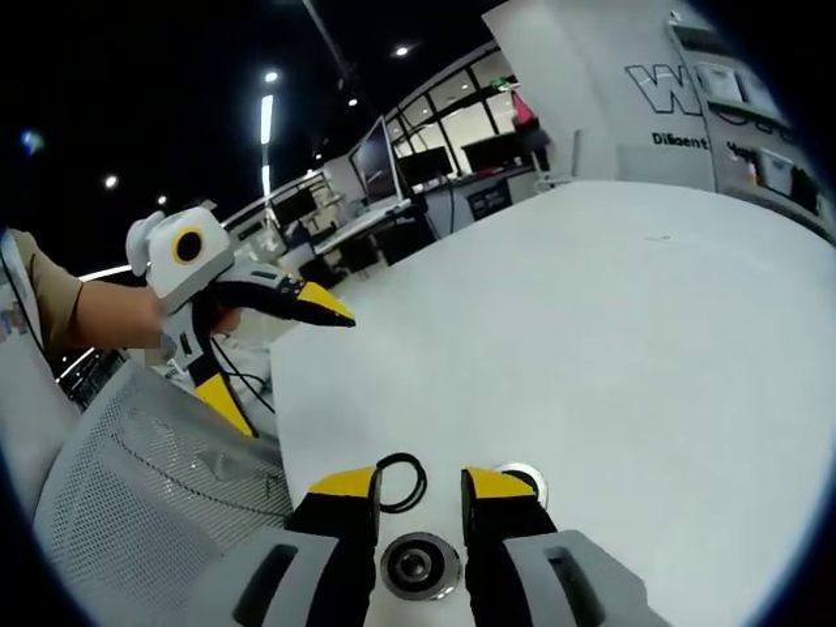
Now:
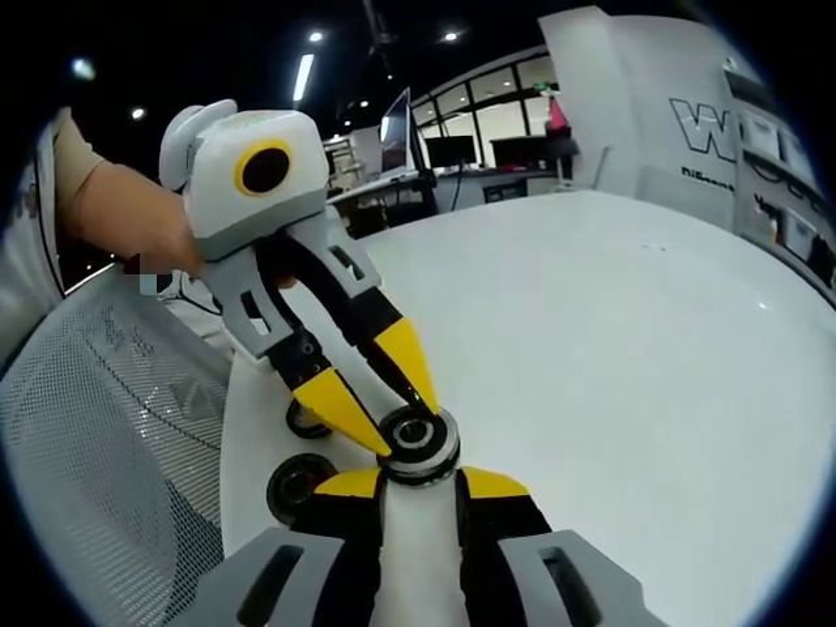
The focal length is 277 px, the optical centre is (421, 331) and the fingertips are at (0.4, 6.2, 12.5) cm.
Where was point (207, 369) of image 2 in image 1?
[237, 445]
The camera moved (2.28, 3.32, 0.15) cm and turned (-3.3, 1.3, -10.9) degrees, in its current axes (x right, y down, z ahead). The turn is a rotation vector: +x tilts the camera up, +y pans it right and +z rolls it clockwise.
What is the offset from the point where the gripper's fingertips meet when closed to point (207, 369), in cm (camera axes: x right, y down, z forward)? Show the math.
Match in image 1: (237, 445)
Lens distortion: too large to triangulate
Depth: about 23.7 cm
Right of the camera: about -23.6 cm
Down from the camera: about 4.1 cm
Offset = (right, down, depth) - fingertips = (-23.6, 4.1, 23.7) - (0.4, 6.2, 12.5) = (-24.0, -2.1, 11.2) cm
If I closed now, would that point be between the fingertips? no
